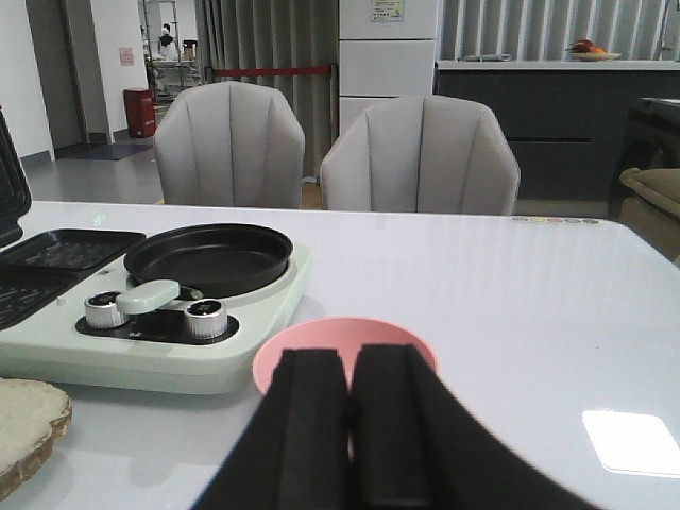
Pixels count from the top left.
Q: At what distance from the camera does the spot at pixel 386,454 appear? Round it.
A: About 8 centimeters.
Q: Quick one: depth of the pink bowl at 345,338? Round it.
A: Roughly 43 centimeters from the viewpoint.
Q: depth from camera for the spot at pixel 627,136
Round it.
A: Maybe 204 centimeters.
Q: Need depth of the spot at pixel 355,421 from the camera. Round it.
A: It's 9 centimeters away.
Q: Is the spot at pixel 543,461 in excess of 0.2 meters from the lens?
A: yes
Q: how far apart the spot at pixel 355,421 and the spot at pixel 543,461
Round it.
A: The distance is about 33 centimeters.
